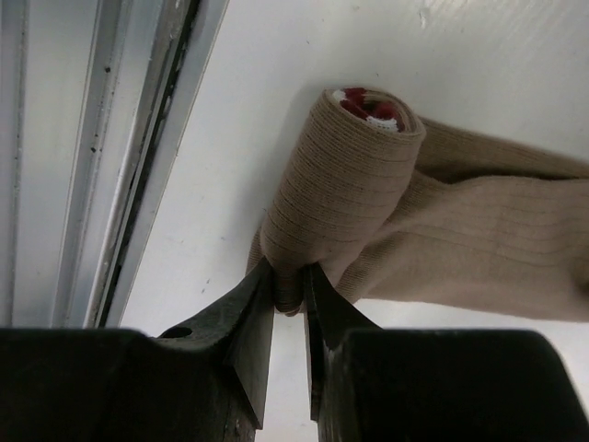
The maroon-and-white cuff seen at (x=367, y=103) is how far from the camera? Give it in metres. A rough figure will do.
I'd say 0.12m.

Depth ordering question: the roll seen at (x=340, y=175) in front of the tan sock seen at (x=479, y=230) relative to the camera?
Yes.

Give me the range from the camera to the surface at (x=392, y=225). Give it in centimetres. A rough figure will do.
Roughly 14cm from the viewpoint.

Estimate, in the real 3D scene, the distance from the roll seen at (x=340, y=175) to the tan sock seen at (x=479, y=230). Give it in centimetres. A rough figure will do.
The distance is about 7cm.

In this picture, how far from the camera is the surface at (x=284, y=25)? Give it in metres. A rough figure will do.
Close to 0.11m.

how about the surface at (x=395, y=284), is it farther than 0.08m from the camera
Yes.

